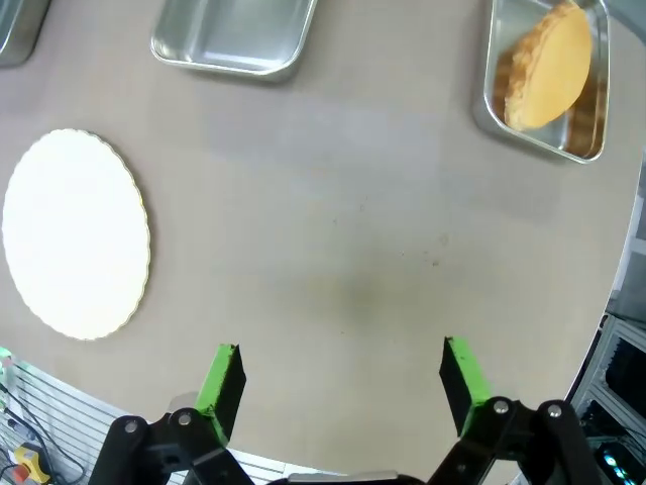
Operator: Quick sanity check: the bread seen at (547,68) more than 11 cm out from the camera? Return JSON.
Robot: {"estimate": true}
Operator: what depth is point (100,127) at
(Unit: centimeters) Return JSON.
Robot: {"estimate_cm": 30}
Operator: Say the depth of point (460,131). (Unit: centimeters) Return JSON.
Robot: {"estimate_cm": 29}
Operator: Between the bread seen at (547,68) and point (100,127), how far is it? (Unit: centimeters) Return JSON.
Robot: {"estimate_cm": 41}
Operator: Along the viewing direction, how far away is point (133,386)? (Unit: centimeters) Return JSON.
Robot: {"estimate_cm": 35}
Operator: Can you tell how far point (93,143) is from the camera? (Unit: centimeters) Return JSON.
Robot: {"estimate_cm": 29}
